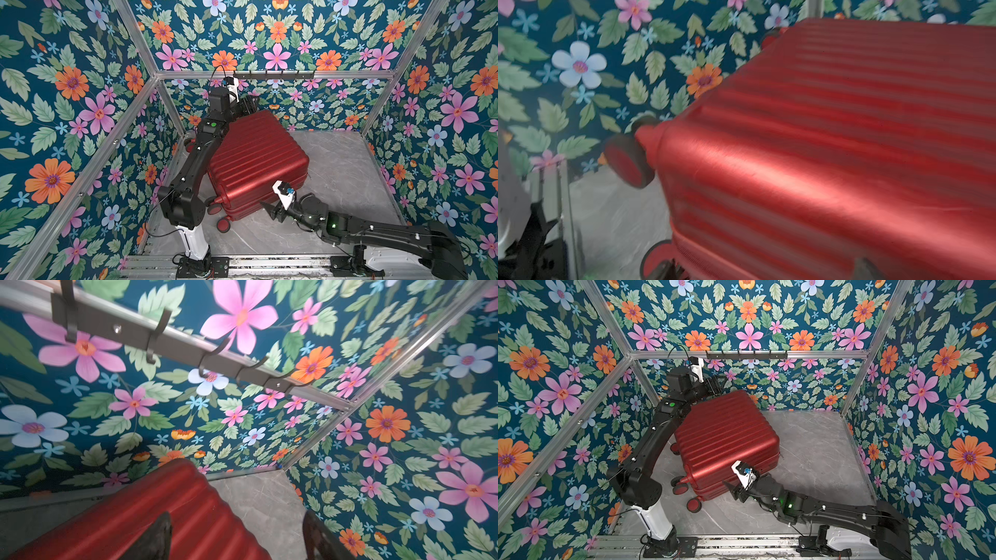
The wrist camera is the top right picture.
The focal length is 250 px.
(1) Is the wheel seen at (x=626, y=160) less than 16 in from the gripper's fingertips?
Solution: Yep
